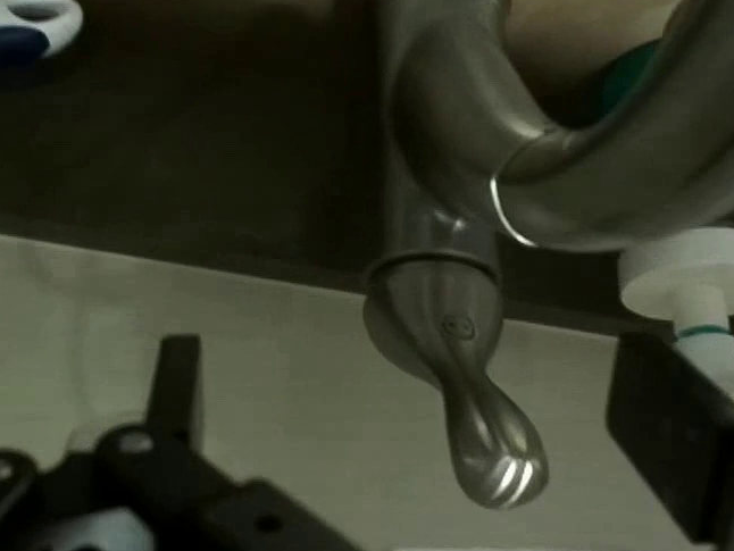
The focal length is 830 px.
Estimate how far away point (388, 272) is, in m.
0.30
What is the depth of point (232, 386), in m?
0.39
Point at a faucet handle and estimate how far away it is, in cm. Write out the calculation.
Pixel: (432, 305)
Edge pixels: (419, 258), (488, 506)
Size in the image = sqrt((488 - 419)^2 + (506 - 258)^2) = 257 px
True size: about 8.7 cm
Depth = focal length * true size / size in the image = 830 * 8.7 / 257 = 28.1 cm
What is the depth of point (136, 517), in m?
0.11
